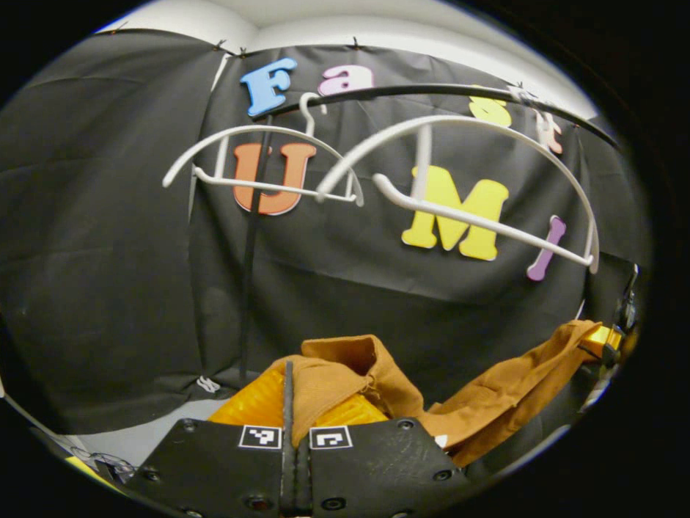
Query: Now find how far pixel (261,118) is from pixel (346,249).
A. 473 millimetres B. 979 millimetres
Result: A. 473 millimetres
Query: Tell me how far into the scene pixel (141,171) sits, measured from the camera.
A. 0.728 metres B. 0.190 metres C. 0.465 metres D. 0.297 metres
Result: C. 0.465 metres
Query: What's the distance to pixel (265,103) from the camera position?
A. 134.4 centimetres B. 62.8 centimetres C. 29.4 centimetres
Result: B. 62.8 centimetres
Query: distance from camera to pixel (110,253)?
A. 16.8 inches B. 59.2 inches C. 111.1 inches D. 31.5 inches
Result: A. 16.8 inches
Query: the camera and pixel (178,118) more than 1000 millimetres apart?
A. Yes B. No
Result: B. No
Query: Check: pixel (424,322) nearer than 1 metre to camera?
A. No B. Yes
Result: B. Yes
